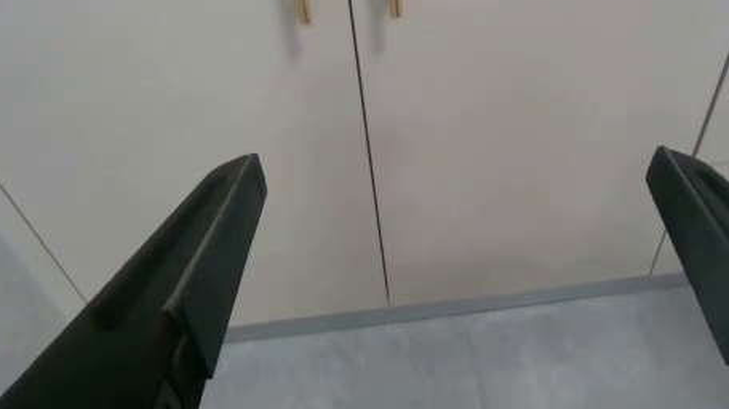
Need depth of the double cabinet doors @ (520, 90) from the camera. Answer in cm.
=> 54.4 centimetres
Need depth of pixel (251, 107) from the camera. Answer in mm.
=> 537 millimetres
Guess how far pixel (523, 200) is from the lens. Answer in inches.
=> 25.6 inches
